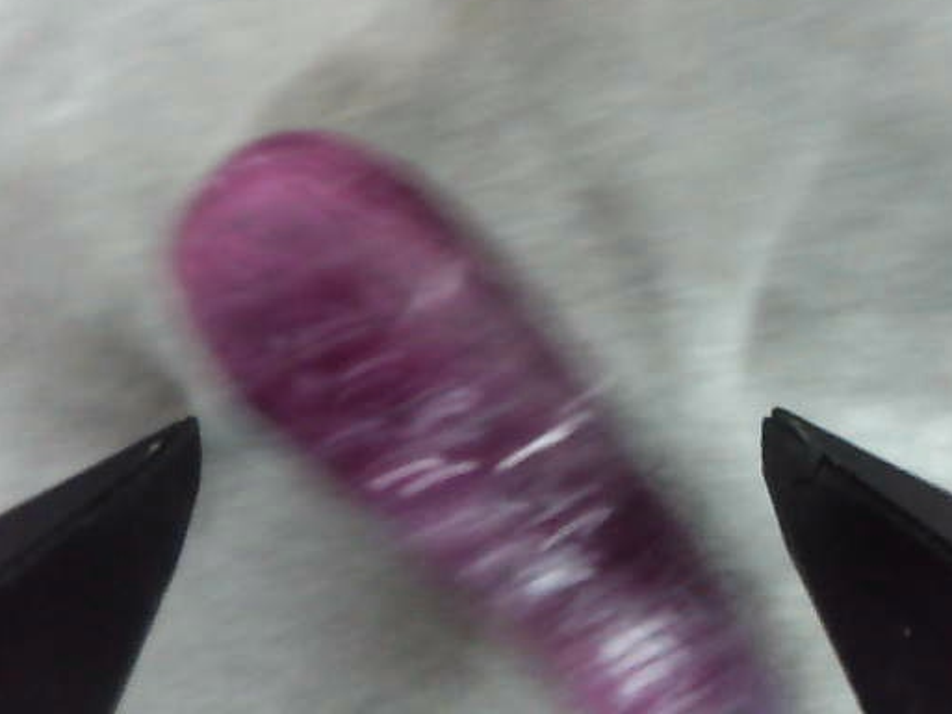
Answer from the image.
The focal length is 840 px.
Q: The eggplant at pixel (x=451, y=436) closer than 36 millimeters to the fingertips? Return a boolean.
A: true
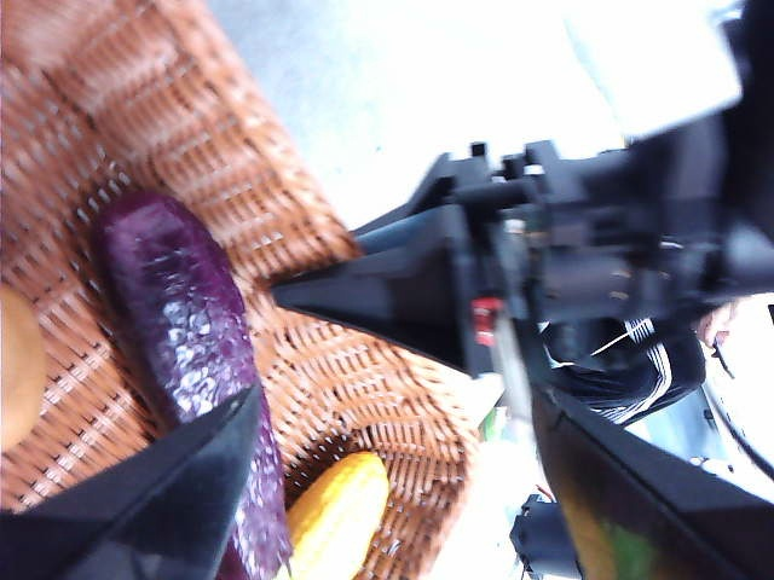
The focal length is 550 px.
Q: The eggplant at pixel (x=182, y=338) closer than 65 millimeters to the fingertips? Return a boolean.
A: false
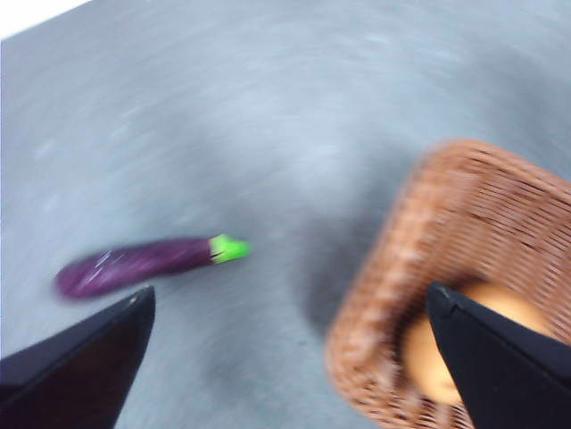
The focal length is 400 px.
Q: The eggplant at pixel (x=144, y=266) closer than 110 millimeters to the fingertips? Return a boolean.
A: false
